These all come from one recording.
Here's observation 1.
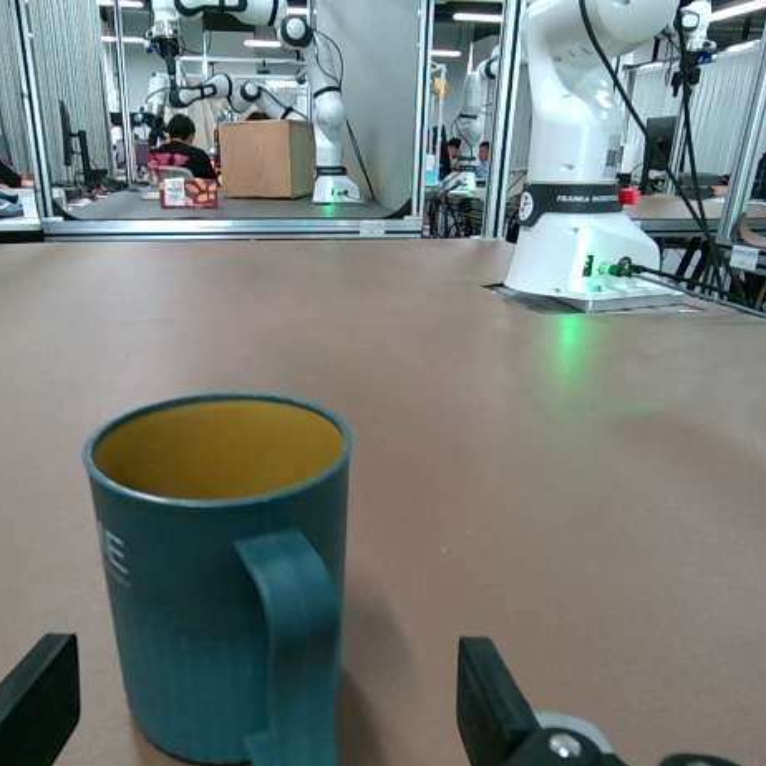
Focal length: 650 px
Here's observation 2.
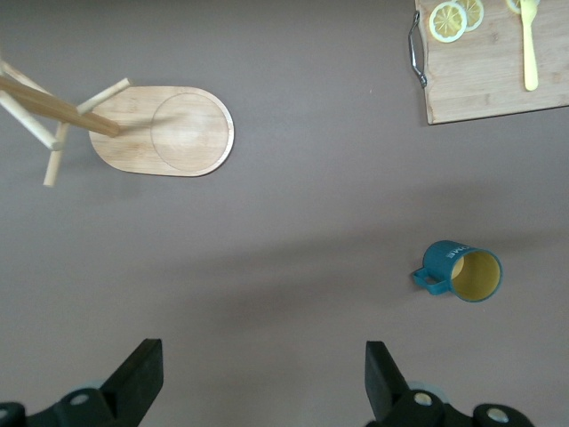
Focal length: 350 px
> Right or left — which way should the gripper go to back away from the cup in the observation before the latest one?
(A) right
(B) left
A
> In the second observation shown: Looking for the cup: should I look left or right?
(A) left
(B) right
B
